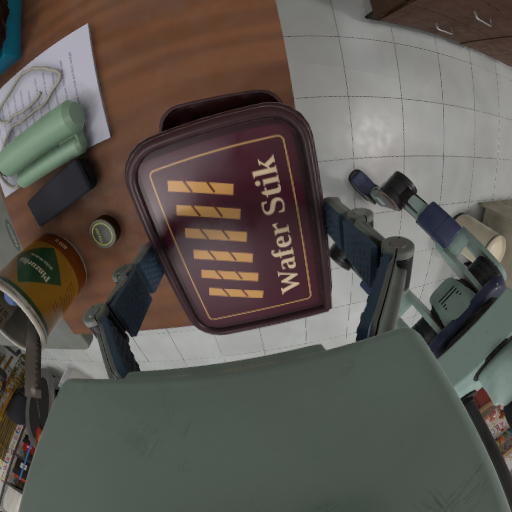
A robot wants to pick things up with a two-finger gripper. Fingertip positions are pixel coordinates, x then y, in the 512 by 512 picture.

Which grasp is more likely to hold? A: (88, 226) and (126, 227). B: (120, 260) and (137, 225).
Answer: A

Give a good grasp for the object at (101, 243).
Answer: [[93, 213], [121, 246]]

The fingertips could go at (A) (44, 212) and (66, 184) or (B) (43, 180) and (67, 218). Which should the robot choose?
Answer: B

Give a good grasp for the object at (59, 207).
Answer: [[52, 175], [74, 208]]

